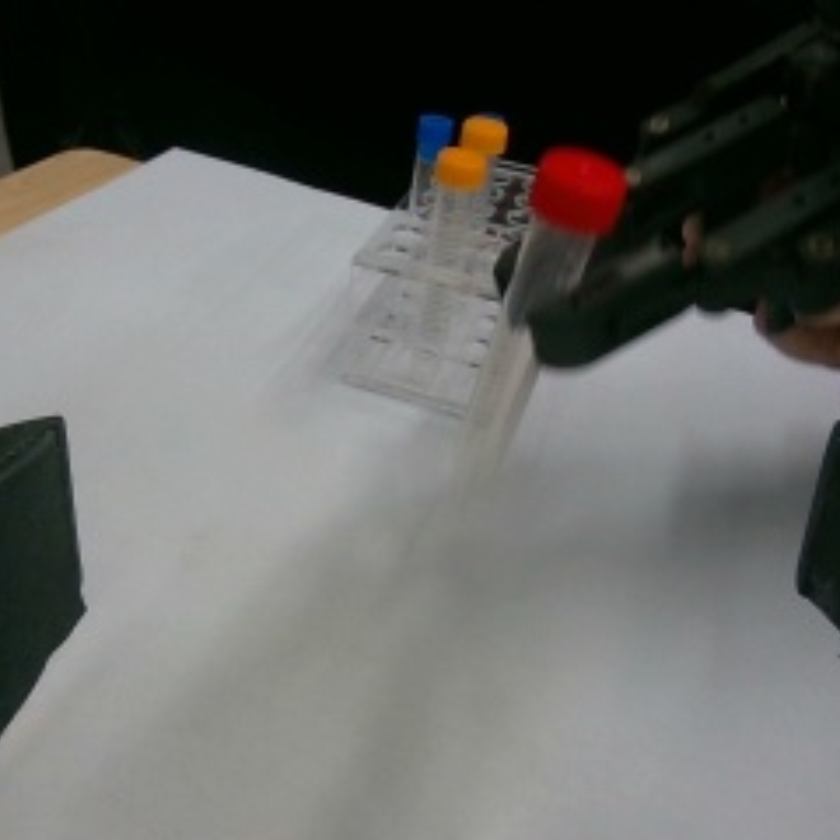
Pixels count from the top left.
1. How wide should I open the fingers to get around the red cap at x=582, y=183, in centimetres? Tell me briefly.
Maybe 2.0 cm.
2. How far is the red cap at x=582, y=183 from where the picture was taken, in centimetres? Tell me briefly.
Roughly 17.2 cm.
